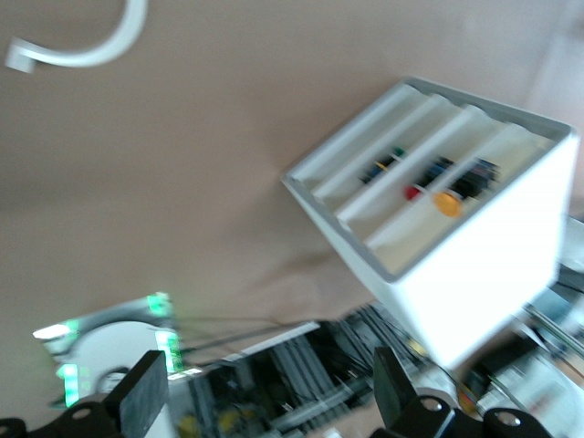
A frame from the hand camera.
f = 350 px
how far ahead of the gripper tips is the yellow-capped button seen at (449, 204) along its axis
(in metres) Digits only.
0.275
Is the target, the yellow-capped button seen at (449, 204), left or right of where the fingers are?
right
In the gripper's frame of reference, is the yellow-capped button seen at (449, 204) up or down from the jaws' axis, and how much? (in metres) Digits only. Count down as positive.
-0.061
